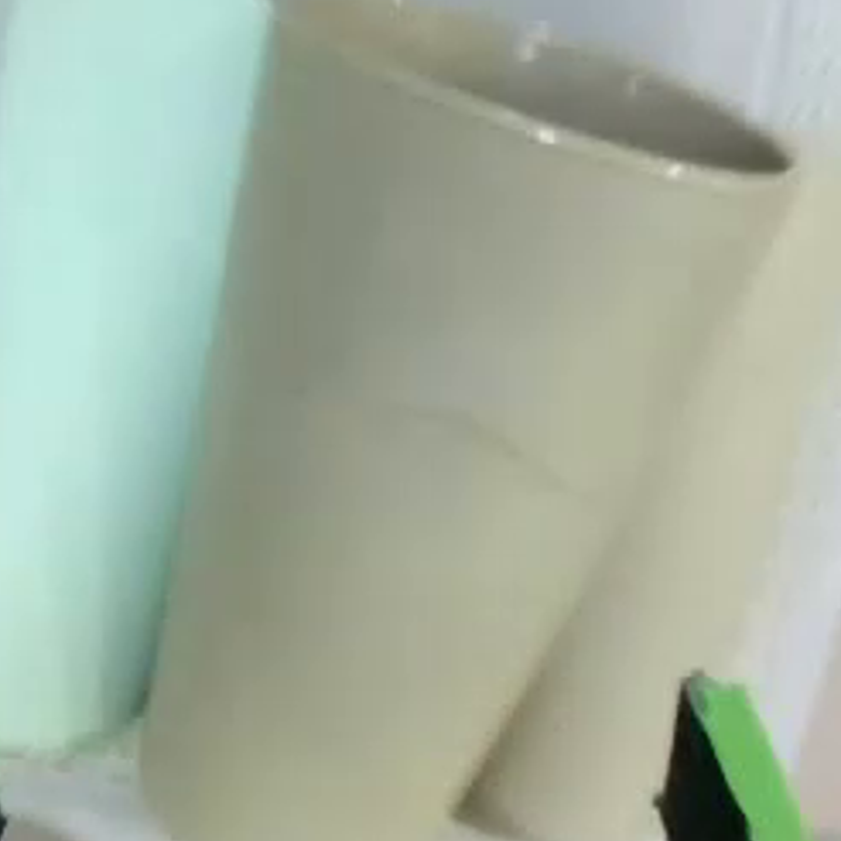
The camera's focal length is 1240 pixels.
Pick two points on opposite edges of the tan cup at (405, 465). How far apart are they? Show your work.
Physical size ≈ 6.8 cm
Edge pixels: (206, 403), (613, 531)
Size in pixels = sqrt((613 - 206)^2 + (531 - 403)^2) = 427 px
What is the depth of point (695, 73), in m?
0.332
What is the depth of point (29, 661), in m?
0.239
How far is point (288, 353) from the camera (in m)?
0.183
